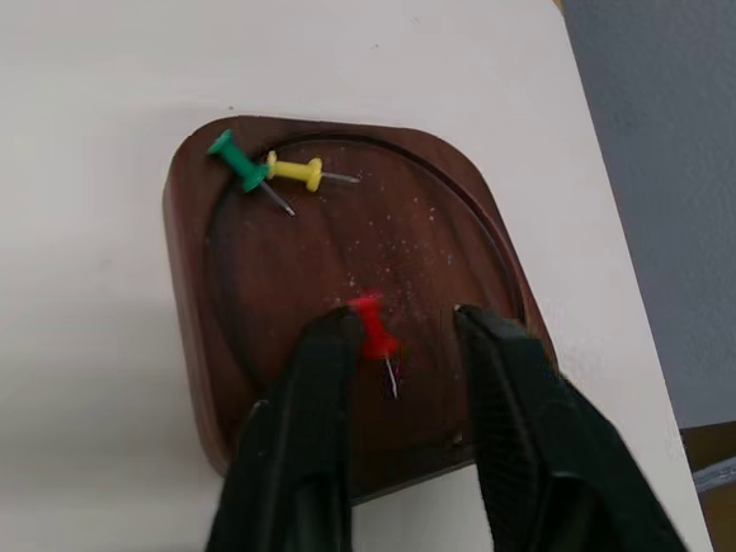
Distance of the green pushpin at (240, 164) from camera < 6 centimetres? nope
Depth to the point at (372, 307), please. Answer in cm. 12.5 centimetres
Could you check which is nearer to the camera, the point at (363, 237) or the point at (357, 52)? the point at (363, 237)
what's the real distance the green pushpin at (240, 164) to the dark brown tray at (335, 246)
Answer in cm. 3.1 centimetres
